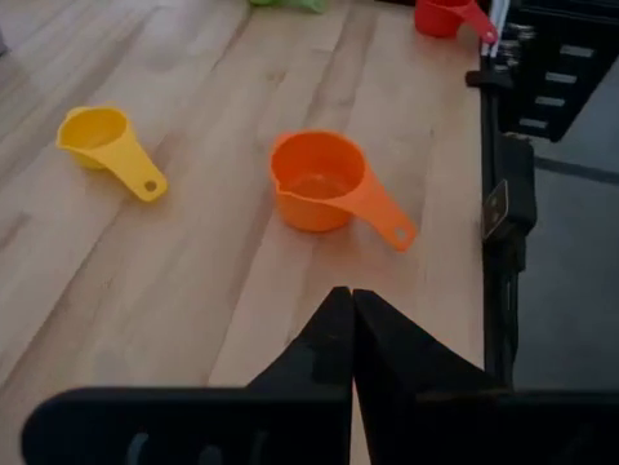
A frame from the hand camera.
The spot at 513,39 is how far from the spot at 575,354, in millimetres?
968 mm
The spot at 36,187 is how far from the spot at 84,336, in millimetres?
175 mm
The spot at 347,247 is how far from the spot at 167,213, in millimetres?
170 mm
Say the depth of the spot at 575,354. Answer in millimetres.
1179 mm
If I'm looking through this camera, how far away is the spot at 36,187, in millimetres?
402 mm
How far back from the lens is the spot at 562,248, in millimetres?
1394 mm
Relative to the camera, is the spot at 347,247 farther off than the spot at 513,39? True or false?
False
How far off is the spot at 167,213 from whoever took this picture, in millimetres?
390 mm
